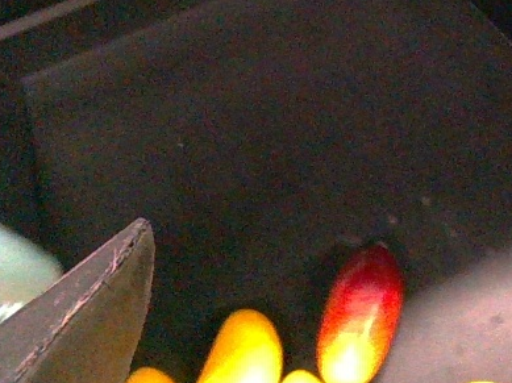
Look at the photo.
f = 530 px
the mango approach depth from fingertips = 0.202 m
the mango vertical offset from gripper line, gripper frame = 0.262 m down
